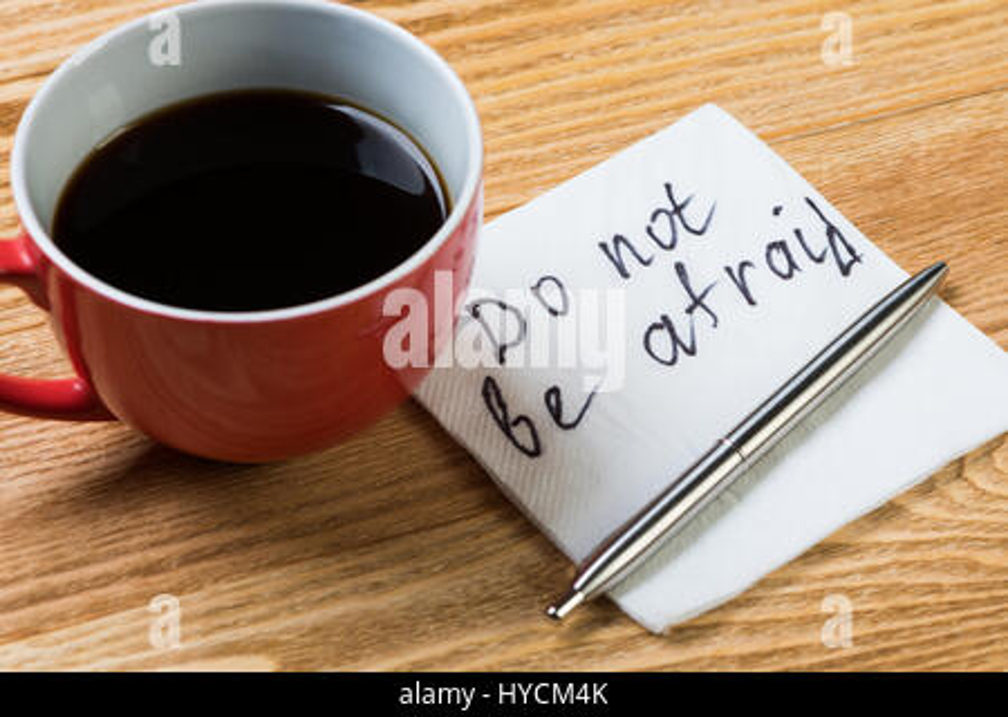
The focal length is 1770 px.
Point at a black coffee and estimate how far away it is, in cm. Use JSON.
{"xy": [252, 202], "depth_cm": 36.7}
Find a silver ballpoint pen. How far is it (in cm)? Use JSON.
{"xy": [749, 442], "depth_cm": 37.6}
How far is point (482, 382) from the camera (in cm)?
39.4
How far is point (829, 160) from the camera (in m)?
0.441
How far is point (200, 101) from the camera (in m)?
0.381
